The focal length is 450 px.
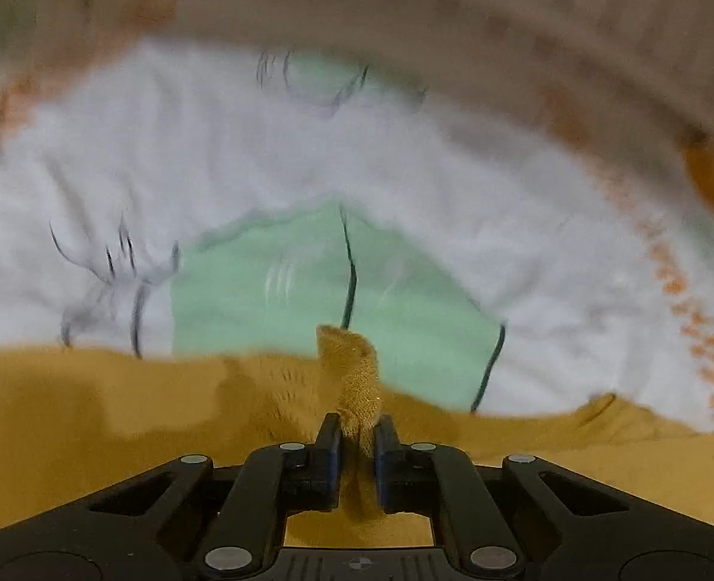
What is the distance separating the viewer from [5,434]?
0.17m

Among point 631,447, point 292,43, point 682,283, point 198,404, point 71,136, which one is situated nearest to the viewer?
point 198,404

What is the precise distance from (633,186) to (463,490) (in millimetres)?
785

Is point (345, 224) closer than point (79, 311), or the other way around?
point (79, 311)

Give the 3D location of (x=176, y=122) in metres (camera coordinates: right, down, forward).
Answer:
(-0.198, -0.188, 0.443)

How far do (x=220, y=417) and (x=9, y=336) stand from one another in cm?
14.8

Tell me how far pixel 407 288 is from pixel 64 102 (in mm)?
467

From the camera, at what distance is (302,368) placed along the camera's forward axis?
263 mm

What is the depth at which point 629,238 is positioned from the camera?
1.623 ft

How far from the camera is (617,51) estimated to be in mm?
841

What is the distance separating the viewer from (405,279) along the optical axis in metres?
0.33

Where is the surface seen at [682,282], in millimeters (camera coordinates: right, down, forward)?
(432, -19, 482)

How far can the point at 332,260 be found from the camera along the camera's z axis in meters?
0.35

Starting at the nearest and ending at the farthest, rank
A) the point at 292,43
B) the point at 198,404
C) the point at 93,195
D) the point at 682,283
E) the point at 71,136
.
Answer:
the point at 198,404 → the point at 93,195 → the point at 71,136 → the point at 682,283 → the point at 292,43

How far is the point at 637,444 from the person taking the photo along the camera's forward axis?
0.868 ft

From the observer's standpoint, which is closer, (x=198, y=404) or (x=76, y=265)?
(x=198, y=404)

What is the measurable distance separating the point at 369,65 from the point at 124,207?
1.813 feet

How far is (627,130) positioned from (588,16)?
0.985ft

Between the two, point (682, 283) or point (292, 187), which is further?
point (682, 283)

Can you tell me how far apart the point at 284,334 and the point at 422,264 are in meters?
0.14

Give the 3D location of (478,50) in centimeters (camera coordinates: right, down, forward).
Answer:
(26.2, -52.8, 86.0)

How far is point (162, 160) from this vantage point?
0.39 m

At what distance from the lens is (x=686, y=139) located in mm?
930
